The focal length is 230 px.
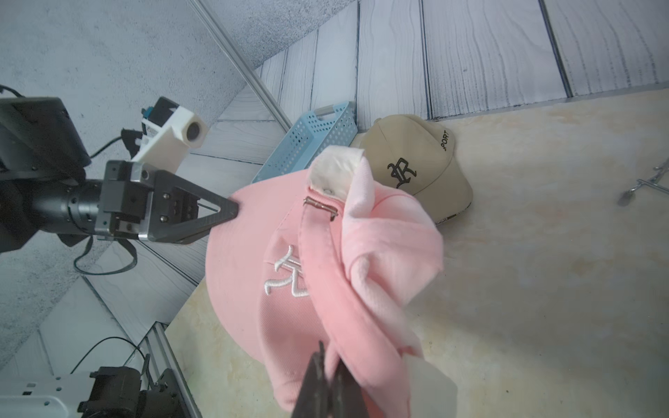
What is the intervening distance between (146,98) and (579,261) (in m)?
0.875

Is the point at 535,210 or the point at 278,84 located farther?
the point at 278,84

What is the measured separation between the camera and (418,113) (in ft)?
1.788

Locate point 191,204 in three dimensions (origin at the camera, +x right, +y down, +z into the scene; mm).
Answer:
(-147, -18, 249)

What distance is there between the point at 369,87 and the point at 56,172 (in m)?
0.559

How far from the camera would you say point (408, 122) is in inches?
15.36

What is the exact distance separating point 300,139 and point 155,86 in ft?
1.277

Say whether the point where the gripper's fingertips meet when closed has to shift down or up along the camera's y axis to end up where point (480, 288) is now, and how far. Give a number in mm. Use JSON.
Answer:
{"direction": "down", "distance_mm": 25}

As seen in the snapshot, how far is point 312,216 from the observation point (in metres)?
0.131

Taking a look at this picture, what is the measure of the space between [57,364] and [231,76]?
812mm

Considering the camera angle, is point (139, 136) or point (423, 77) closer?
point (139, 136)

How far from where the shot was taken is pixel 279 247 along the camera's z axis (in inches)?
7.17

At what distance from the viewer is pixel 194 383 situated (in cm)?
46.6

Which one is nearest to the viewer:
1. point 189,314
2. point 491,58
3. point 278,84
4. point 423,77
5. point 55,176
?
point 55,176

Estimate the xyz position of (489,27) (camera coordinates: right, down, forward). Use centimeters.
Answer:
(25.9, -29.6, 38.0)

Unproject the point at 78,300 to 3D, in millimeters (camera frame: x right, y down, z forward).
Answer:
(-591, 168, 548)

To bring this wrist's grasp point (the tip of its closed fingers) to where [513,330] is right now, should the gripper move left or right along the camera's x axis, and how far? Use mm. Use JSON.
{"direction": "right", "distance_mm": 196}

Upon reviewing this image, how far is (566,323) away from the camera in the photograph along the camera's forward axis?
0.760 feet

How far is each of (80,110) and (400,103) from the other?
716 millimetres

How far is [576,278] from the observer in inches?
9.67

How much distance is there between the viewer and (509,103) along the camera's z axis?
43.5cm

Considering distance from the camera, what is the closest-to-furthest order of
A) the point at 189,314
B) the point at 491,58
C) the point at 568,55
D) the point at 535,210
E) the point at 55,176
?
1. the point at 55,176
2. the point at 535,210
3. the point at 568,55
4. the point at 491,58
5. the point at 189,314

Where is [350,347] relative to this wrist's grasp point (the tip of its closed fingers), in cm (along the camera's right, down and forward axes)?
(0.6, -1.0, -1.4)

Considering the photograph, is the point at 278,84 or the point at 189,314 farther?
the point at 278,84

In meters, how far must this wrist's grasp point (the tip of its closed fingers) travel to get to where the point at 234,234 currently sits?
0.187

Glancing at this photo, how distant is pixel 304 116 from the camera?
28.64 inches

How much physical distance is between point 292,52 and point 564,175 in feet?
2.077
